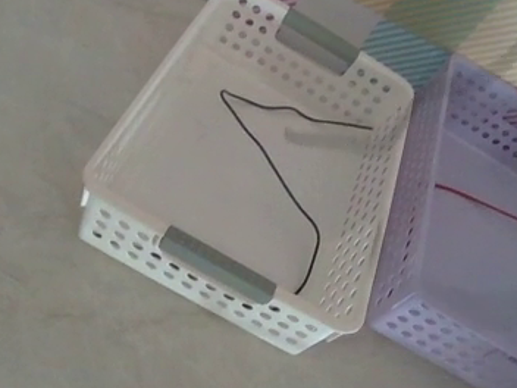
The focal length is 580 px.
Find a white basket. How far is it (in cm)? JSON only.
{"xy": [201, 282], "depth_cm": 40.5}
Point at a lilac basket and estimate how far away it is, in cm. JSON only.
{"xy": [481, 349], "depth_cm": 44.2}
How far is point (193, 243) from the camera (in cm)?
36.5
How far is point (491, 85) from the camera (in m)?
0.628
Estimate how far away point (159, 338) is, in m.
0.413
